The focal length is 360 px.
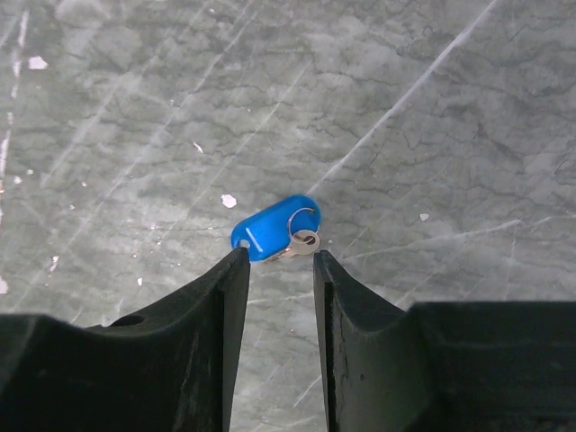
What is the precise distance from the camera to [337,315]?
0.08 meters

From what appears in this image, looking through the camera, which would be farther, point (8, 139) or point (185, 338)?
point (8, 139)

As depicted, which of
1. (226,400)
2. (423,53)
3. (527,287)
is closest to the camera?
(226,400)

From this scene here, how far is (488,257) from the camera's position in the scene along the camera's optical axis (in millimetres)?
179

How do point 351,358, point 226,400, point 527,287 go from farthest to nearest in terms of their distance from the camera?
point 527,287
point 226,400
point 351,358

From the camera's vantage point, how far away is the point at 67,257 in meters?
0.19

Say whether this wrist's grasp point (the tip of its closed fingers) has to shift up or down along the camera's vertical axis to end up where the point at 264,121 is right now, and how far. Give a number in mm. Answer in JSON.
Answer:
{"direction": "up", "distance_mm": 61}

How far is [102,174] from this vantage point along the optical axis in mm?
179

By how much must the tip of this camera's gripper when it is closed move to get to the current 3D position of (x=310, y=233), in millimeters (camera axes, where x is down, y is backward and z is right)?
(-7, -27, 11)

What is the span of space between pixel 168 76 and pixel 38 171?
8.6 centimetres

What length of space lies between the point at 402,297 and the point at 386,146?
0.08 metres

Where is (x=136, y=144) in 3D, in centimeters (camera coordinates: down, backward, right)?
(-3.4, -17.5, -7.9)

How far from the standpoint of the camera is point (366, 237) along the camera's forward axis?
180mm

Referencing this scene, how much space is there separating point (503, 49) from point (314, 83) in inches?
3.36

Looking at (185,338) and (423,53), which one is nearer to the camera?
(185,338)

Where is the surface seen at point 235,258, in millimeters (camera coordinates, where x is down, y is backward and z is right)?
(17, -130, -22)

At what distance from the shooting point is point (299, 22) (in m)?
0.16

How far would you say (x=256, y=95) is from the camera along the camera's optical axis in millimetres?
166

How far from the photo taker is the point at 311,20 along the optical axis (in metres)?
0.16

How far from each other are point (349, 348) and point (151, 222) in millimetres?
146

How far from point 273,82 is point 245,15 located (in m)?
0.03

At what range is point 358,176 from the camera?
173 millimetres

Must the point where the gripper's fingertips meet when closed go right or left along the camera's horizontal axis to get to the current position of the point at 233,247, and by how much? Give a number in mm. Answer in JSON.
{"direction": "left", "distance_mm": 29}

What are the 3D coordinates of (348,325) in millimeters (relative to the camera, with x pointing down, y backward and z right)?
(22, -70, 11)

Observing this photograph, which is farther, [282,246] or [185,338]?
[282,246]

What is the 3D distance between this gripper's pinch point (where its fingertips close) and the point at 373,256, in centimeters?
5.5

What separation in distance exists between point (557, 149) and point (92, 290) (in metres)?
0.25
